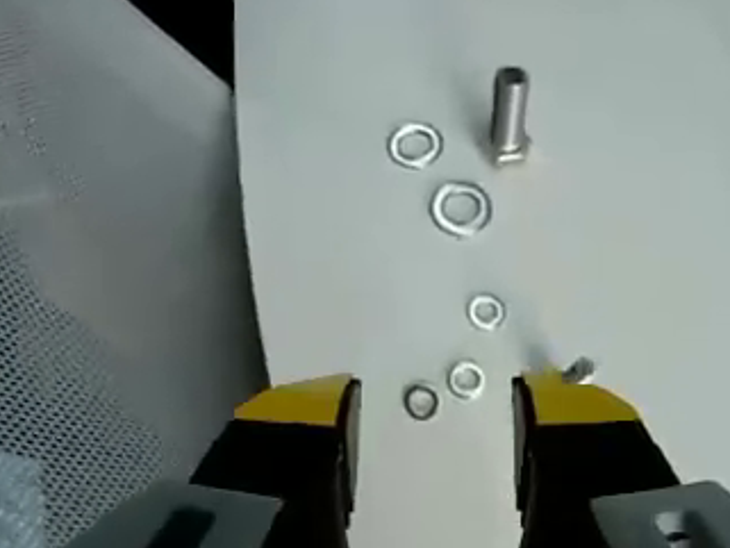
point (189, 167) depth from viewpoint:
32.6 cm
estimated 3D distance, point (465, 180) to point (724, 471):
23.4 cm
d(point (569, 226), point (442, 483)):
16.0 cm
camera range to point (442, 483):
22.1 cm
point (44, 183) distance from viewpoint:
20.2 cm
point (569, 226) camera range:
26.2 cm
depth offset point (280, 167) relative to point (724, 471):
12.6 cm
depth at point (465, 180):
28.7 cm
